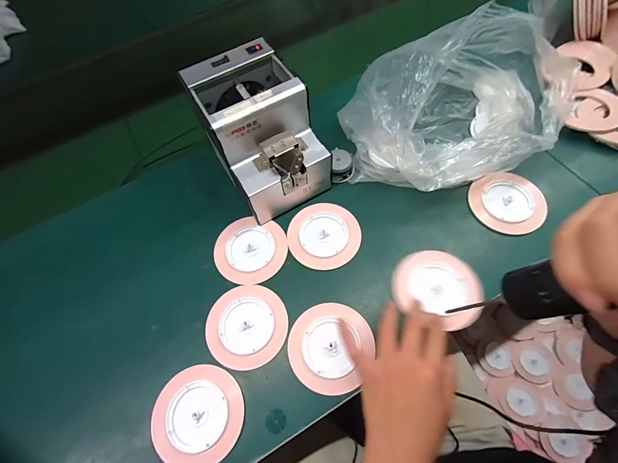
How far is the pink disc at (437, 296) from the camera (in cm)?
39.7
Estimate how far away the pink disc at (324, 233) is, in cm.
44.1
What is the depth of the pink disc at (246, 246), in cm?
43.9
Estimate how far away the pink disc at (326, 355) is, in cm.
37.4
